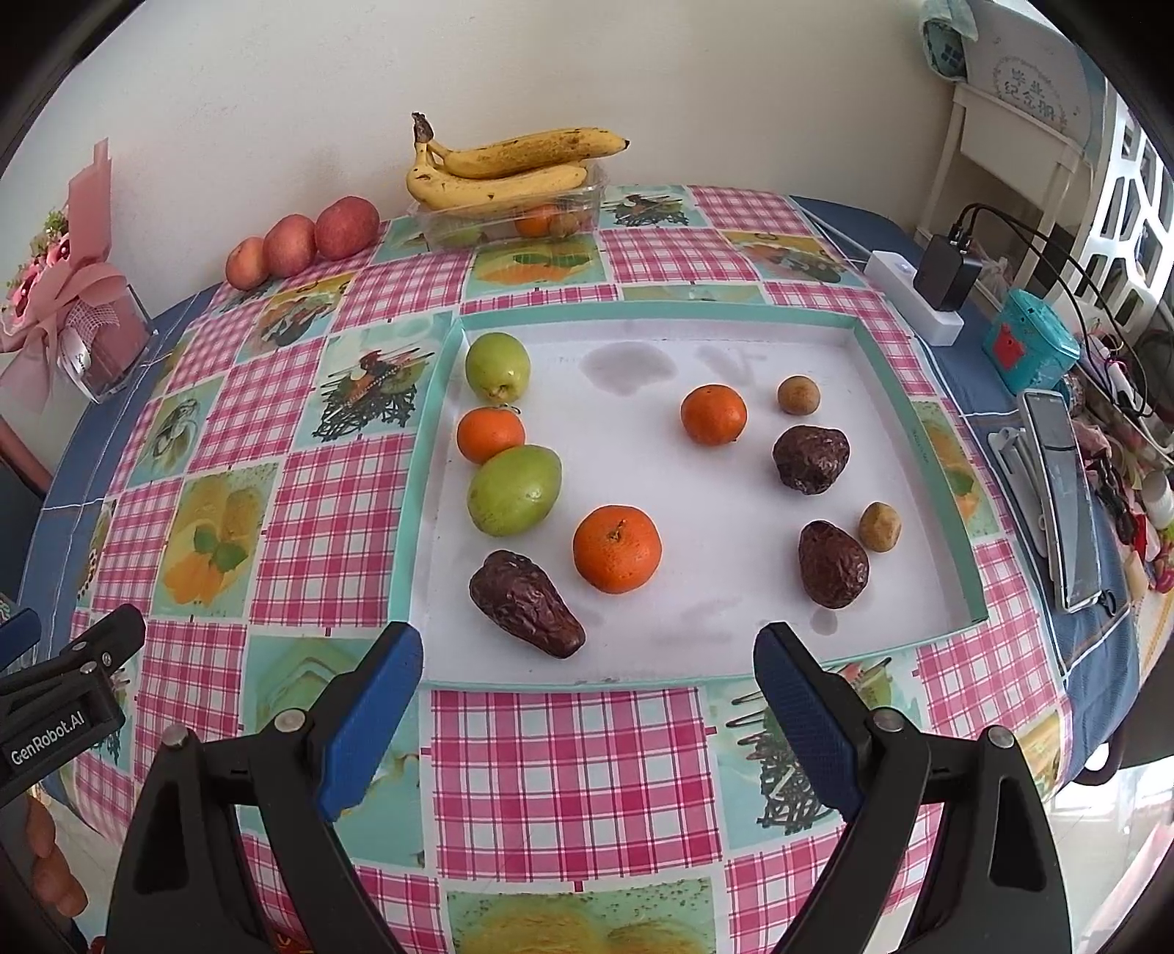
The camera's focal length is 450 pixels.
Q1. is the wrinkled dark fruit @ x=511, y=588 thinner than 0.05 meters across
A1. Yep.

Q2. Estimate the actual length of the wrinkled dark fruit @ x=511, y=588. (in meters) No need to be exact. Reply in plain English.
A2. From one end to the other, the wrinkled dark fruit @ x=511, y=588 is roughly 0.05 meters.

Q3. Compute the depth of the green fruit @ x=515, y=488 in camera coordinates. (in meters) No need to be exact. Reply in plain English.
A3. The green fruit @ x=515, y=488 appears at a camera distance of 0.20 meters.

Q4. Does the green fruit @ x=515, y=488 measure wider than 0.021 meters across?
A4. Yep.

